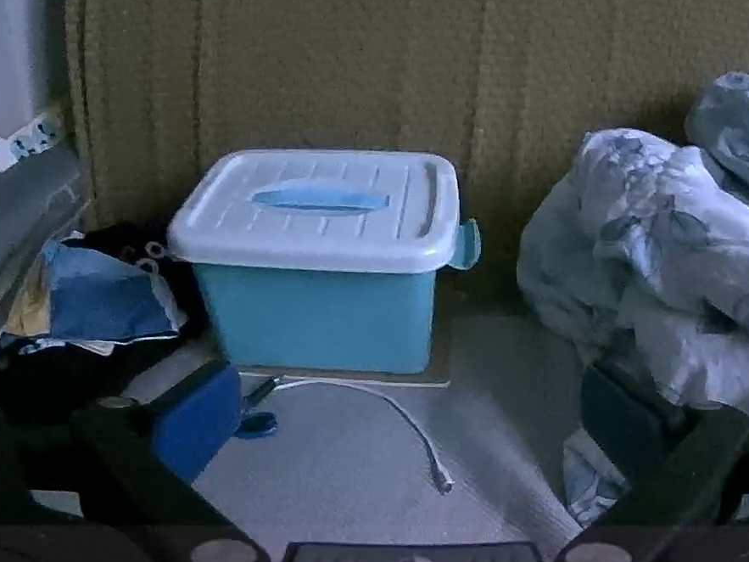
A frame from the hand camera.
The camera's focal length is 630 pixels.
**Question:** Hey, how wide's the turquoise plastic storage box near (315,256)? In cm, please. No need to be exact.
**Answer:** About 27 cm.

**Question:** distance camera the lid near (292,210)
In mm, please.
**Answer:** About 584 mm from the camera.

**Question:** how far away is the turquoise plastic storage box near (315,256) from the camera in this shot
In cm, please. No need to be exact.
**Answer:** It's roughly 52 cm from the lens.

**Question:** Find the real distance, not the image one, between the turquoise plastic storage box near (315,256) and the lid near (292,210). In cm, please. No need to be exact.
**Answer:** They're about 8 cm apart.

